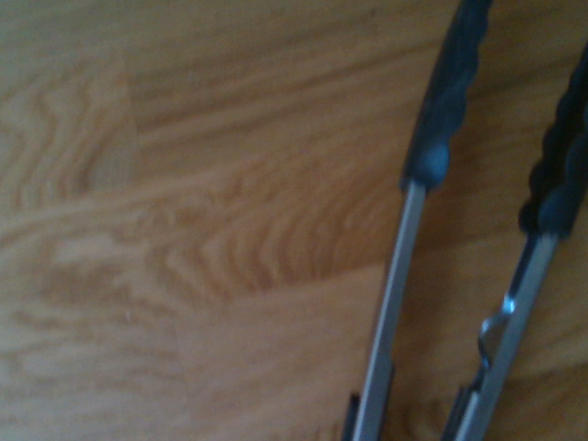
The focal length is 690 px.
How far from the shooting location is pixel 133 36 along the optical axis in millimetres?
276

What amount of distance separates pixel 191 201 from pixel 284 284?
0.05 meters

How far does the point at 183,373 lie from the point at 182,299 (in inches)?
1.14

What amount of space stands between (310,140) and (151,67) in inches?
2.73

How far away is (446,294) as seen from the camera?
0.27m

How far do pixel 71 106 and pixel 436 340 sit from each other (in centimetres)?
17.0

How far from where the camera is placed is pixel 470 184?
0.28m

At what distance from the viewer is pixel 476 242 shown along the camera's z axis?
273 mm

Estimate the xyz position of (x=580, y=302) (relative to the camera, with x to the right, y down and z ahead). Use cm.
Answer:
(11.0, 3.2, 27.1)

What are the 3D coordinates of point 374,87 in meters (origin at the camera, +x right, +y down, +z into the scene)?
(0.031, -0.051, 0.271)

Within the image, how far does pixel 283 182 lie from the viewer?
268 millimetres

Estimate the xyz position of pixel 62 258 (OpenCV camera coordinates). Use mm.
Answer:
(-90, 15, 272)

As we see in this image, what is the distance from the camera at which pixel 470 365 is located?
26.9cm

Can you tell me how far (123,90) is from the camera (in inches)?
10.82

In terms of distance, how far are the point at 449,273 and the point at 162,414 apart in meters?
0.12

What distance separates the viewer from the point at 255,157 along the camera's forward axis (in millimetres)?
269

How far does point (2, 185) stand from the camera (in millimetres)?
274

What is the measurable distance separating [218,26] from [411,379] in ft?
0.51
